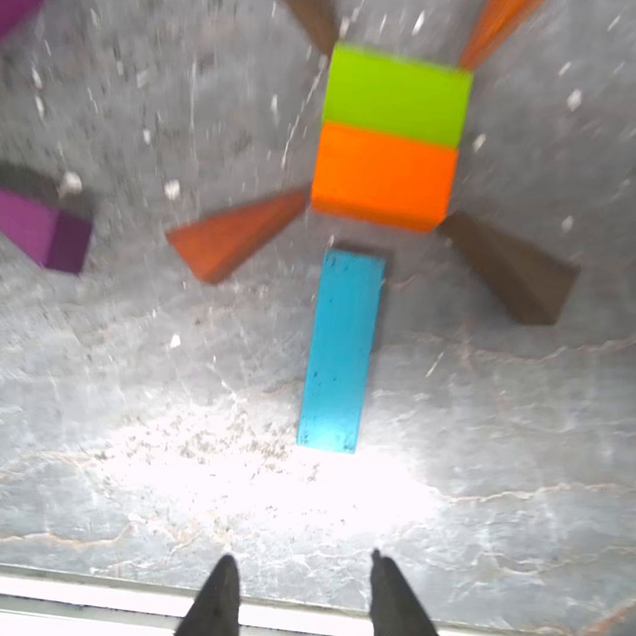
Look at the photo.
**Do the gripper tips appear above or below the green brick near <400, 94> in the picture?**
Below

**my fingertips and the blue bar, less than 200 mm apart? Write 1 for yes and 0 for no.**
1

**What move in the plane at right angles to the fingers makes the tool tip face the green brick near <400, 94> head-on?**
Right 36 mm, up 100 mm

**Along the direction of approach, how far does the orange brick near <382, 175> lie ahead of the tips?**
Around 123 mm

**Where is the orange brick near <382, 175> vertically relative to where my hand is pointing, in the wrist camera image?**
Up 72 mm

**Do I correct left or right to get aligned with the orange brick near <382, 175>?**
Right

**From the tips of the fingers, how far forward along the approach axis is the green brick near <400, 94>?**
Around 135 mm

